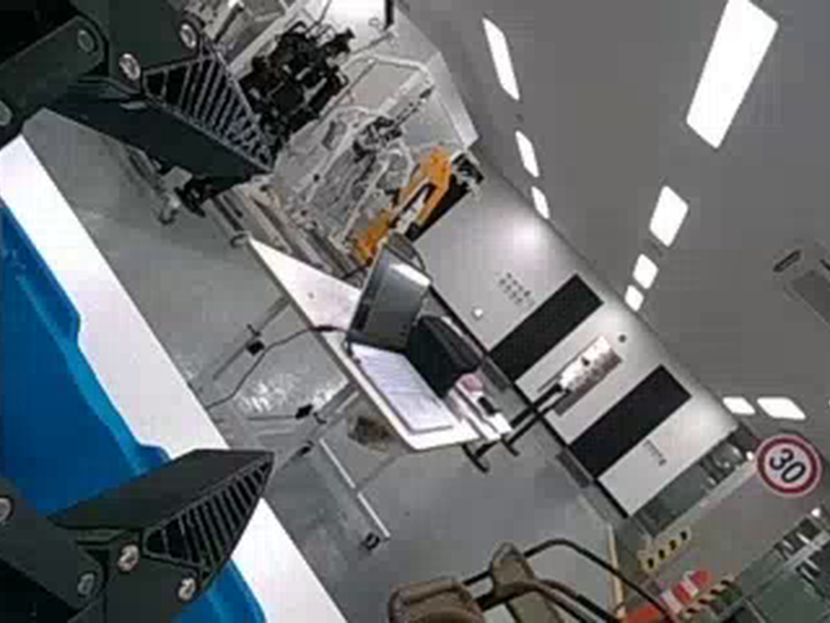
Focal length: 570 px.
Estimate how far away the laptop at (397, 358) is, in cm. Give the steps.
Physical size ≈ 37.7 cm
Endpoints: (378, 256), (411, 429)
Size in the image = √((411 - 378)² + (429 - 256)²) = 176 px
Depth = focal length · physical size / size in the image = 570 · 37.7 / 176 = 122.1 cm
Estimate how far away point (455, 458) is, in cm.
423.6
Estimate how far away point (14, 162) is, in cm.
53.6
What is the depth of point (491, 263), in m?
8.255
